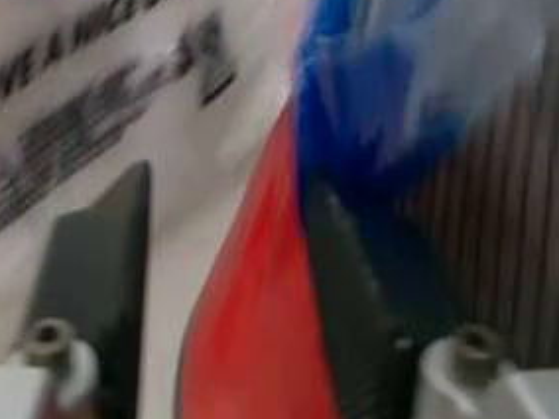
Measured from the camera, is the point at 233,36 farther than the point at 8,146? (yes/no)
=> yes
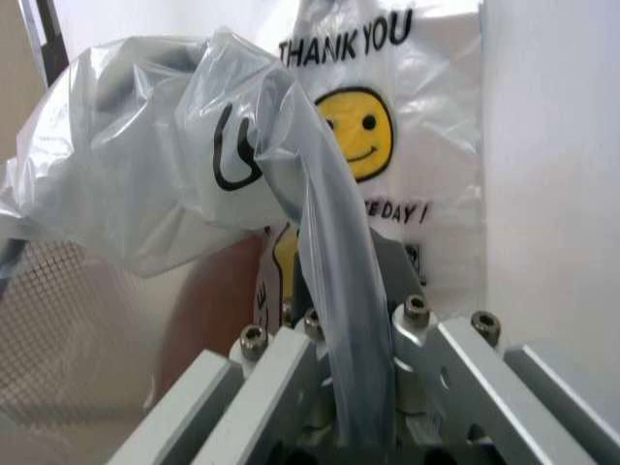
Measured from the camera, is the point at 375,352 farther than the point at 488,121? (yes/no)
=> no
